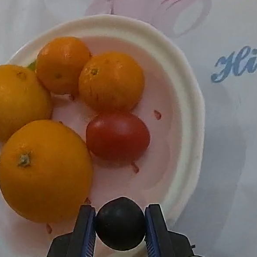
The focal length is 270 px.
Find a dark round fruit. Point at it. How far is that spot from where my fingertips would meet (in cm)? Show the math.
Where the fingertips would meet: pixel (122, 220), depth ≈ 12.9 cm
Dark round fruit: pixel (120, 223), depth ≈ 11.0 cm
Forward = object depth − fingertip depth = 11.0 − 12.9 = -1.9 cm
Right of the fingertips ≈ -0.1 cm
Down from the fingertips ≈ -0.4 cm
Straight-line distance = √(forward² + right² + down²) = √((-1.9)² + (-0.1)² + (-0.4)²) = 1.9 cm
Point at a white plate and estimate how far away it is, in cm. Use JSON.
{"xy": [187, 99], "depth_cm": 14.6}
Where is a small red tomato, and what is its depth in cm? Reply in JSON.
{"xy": [117, 134], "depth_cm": 15.5}
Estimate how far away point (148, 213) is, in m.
0.110
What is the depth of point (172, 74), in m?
0.156
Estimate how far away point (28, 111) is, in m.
0.181
